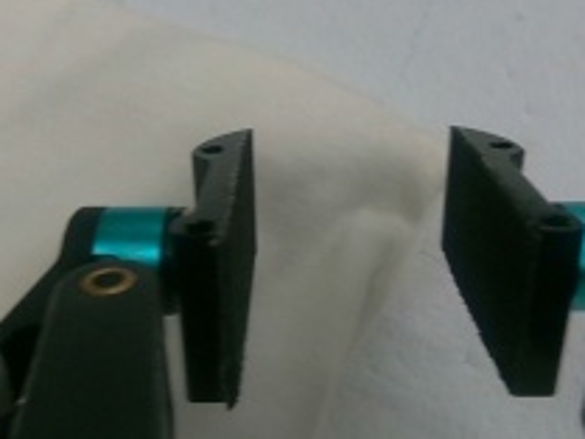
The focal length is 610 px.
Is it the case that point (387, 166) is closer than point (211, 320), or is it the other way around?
point (211, 320)

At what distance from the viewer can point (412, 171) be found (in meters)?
0.148

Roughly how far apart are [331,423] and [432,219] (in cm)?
5.1

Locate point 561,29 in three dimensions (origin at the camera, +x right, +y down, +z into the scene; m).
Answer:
(0.076, -0.054, 0.169)

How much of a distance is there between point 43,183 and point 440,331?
0.098 m

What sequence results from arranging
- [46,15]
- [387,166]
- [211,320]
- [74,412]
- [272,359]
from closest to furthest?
1. [74,412]
2. [211,320]
3. [272,359]
4. [387,166]
5. [46,15]

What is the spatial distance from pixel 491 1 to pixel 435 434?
0.398ft

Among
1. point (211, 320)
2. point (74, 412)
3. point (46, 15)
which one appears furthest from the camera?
point (46, 15)

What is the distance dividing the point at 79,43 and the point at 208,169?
0.306ft

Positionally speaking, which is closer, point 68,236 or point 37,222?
point 68,236

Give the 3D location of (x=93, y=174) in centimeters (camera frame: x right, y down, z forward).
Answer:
(-4.8, -1.1, 14.7)

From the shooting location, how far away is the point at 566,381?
0.414 feet

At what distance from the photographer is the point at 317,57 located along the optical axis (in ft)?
0.537

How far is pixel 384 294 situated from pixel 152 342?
0.262 feet

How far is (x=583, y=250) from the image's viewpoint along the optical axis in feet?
0.258

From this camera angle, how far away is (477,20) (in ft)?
0.558

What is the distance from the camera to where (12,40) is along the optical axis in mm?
165

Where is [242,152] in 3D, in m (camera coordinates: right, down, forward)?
(-0.008, -0.011, 0.100)

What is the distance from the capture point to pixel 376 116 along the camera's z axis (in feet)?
0.509

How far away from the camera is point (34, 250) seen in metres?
0.137

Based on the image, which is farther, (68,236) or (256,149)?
(256,149)

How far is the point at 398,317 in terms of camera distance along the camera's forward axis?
13.2 cm

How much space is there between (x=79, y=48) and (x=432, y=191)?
0.335ft
